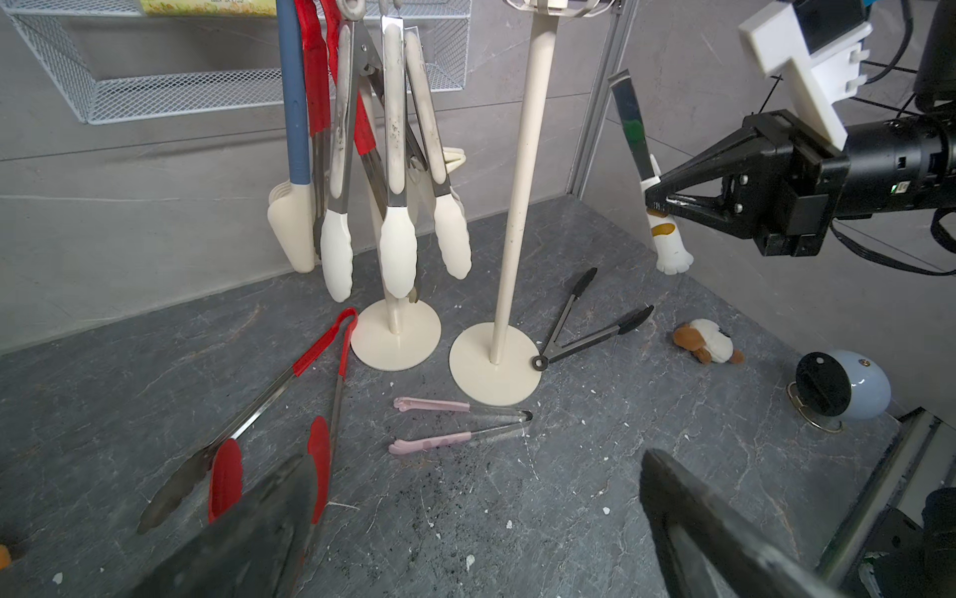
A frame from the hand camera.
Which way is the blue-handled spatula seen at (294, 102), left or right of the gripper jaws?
left
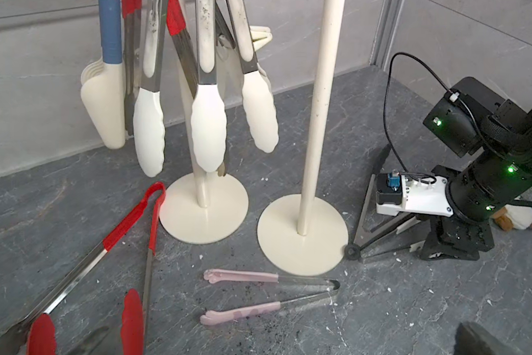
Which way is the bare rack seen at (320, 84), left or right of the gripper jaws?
right
